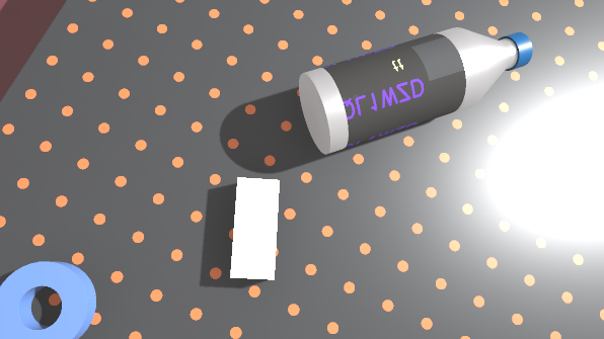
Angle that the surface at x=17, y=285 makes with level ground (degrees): 0°
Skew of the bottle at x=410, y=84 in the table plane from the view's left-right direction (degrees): 20°
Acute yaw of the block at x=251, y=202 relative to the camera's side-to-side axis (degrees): 88°
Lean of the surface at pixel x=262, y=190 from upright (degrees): 90°
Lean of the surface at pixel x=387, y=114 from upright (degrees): 42°
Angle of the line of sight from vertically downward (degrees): 15°
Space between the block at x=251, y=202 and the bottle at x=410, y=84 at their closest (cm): 4.4 centimeters
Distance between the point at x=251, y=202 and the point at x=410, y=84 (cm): 15.3 centimeters
